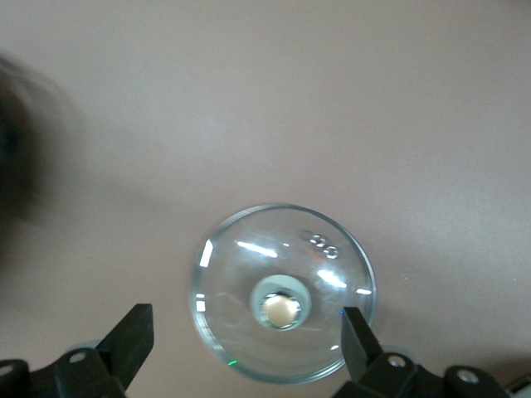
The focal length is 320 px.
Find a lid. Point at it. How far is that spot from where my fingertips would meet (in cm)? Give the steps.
Where the fingertips would meet: pixel (247, 324), depth: about 16.4 cm
Lid: pixel (249, 256), depth: about 42.5 cm
Forward = object depth - fingertip depth = 42.5 - 16.4 = 26.1 cm
Right of the fingertips: about -1.4 cm
Down from the fingertips: about 0.9 cm
Straight-line distance = sqrt(forward^2 + right^2 + down^2) = sqrt(26.1^2 + (-1.4)^2 + 0.9^2) = 26.2 cm
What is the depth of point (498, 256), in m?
0.399
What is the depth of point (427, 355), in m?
0.413
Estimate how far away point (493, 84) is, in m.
0.388
